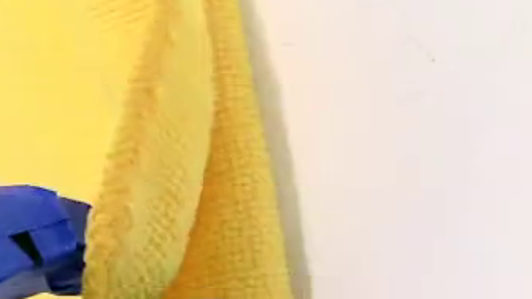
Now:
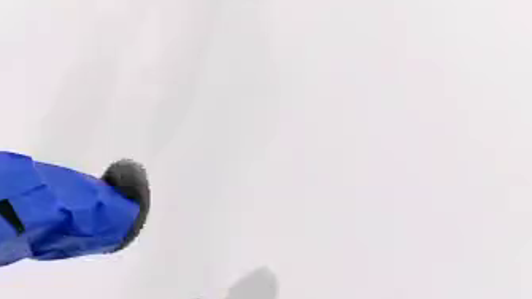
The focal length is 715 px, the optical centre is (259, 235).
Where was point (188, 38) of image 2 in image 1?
hidden
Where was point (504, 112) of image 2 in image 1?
out of view
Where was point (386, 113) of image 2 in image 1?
out of view
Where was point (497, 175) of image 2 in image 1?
out of view
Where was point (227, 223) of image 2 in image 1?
out of view
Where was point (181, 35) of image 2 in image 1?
hidden
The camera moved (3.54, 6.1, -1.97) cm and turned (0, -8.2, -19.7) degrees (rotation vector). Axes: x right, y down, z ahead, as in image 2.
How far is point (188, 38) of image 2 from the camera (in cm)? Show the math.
Match in image 1: hidden, so can't triangulate
Estimated depth ≈ 20.6 cm
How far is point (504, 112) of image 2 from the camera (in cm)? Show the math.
Match in image 1: out of view, so can't triangulate
Estimated depth ≈ 13.5 cm
